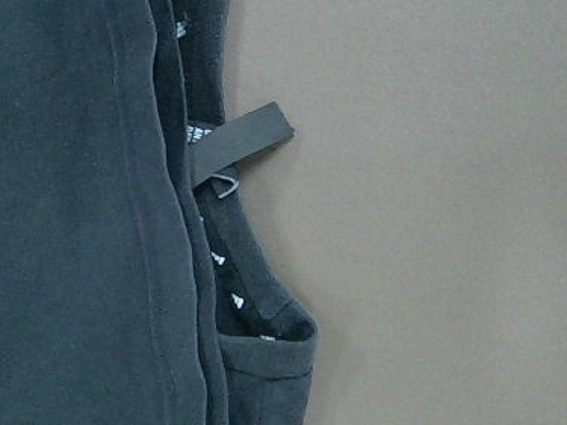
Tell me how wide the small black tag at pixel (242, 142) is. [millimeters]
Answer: Roughly 17 mm.
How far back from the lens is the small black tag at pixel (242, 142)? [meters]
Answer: 0.279 m or so.
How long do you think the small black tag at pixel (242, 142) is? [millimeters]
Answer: It's about 43 mm long.
